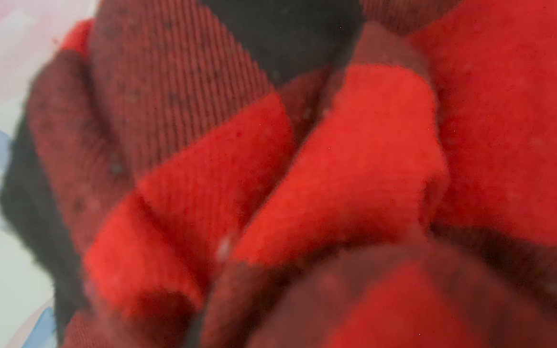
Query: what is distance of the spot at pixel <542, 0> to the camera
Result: 4.6 cm
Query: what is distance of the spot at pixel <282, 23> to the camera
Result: 5.2 cm
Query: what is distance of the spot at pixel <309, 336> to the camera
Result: 4.0 cm
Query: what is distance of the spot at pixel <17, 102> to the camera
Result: 17.7 cm
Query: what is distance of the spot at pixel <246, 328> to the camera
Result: 4.7 cm
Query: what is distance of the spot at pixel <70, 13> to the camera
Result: 18.4 cm
